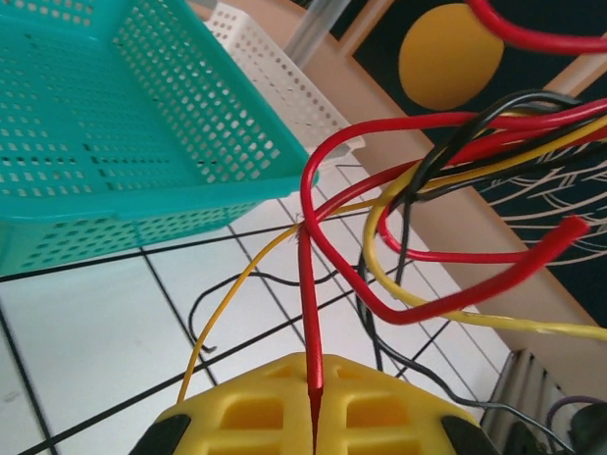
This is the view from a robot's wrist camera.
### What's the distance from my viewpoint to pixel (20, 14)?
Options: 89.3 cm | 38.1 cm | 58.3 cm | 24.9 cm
38.1 cm

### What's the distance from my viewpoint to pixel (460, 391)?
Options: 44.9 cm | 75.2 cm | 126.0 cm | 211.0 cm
44.9 cm

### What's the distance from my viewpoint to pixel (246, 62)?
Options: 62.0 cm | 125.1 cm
62.0 cm

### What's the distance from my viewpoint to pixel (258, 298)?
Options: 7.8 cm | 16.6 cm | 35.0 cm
35.0 cm

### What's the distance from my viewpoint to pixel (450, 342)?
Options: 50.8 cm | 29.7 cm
50.8 cm

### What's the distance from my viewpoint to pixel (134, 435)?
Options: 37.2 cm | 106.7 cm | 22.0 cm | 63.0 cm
22.0 cm

